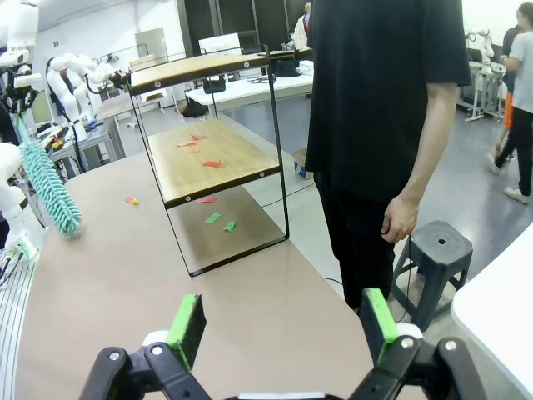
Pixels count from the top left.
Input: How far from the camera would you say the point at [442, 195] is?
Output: 2100mm or so.
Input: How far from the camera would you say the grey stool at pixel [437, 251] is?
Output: 1036mm or so.
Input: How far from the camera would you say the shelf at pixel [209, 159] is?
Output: 567mm or so.
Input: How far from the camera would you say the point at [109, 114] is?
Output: 2105mm or so.
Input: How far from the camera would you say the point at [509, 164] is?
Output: 2385mm or so.
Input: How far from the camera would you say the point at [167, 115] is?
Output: 4930mm or so.
